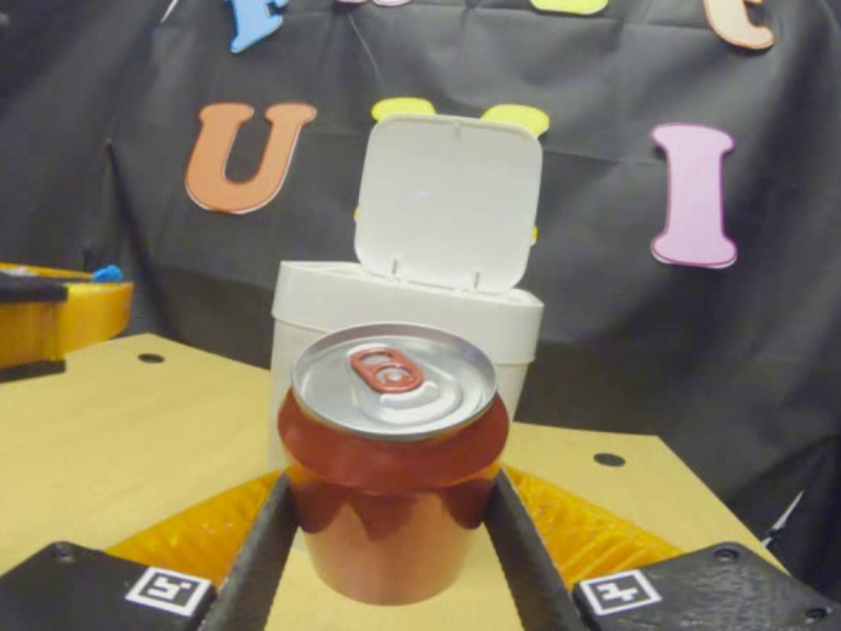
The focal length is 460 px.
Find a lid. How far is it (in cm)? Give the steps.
Location: (448, 192)
Opposite edges: (359, 190), (535, 213)
Span in pixels = √((535 − 359)² + (213 − 190)²) = 177 px
True span ≈ 19.1 cm
Depth = focal length × true span ÷ span in pixels = 460 × 19.1 ÷ 177 = 49.6 cm
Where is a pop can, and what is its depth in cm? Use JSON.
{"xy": [391, 425], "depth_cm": 10.0}
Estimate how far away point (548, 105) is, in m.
0.791
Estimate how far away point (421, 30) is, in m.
0.865
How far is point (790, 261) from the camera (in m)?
0.630
